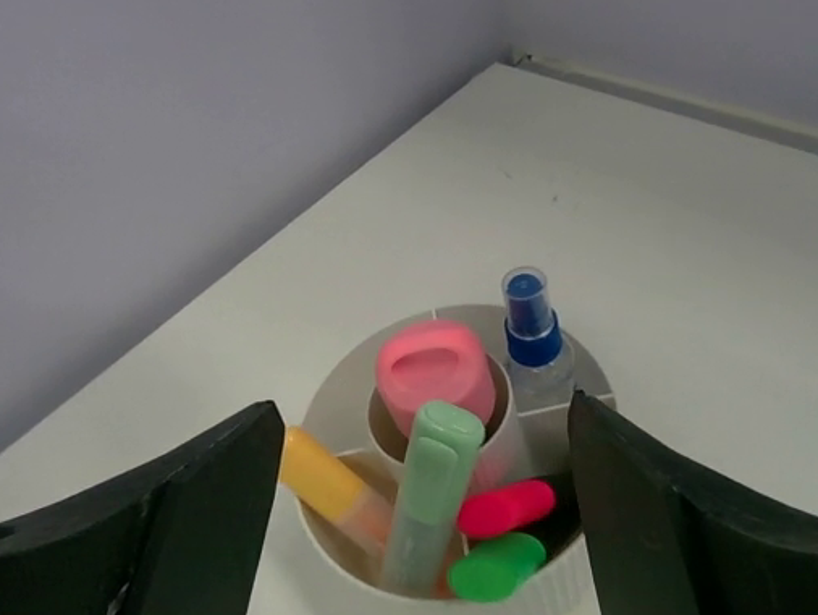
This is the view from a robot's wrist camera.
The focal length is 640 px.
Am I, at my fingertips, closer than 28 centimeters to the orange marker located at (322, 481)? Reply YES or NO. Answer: YES
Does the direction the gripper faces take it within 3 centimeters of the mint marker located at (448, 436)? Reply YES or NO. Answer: NO
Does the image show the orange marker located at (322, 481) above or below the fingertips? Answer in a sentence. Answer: In the image, the orange marker located at (322, 481) is below the fingertips.
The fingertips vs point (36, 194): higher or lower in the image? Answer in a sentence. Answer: The fingertips are lower in the image.
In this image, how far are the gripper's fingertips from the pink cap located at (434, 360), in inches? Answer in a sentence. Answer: Measured at the fingertips, my distance to the pink cap located at (434, 360) is 3.0 inches.
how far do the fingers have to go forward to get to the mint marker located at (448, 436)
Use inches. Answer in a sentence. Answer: For the fingertips to be even with the mint marker located at (448, 436), the arm must advance 0.9 inches.
